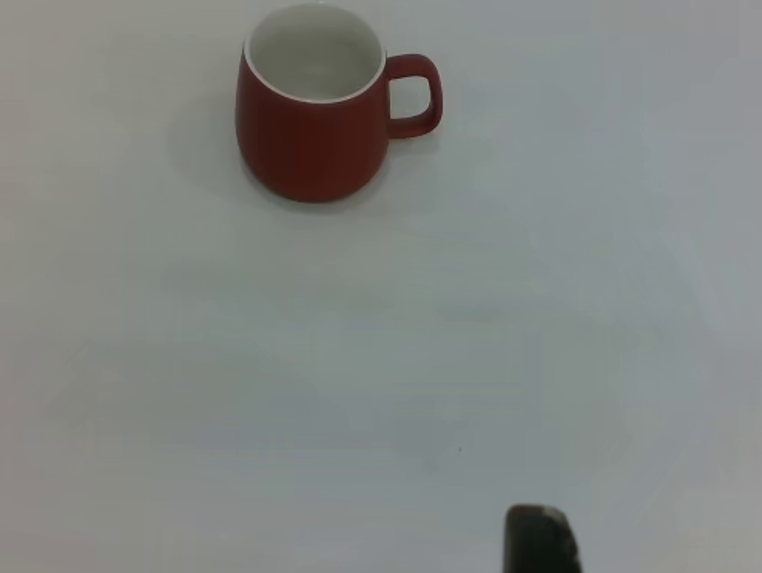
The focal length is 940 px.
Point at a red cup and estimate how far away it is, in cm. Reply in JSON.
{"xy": [316, 127], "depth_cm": 52.1}
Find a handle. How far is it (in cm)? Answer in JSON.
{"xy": [412, 65], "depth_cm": 56.9}
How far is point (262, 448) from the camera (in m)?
0.488
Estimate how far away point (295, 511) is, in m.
0.472
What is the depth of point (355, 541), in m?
0.467
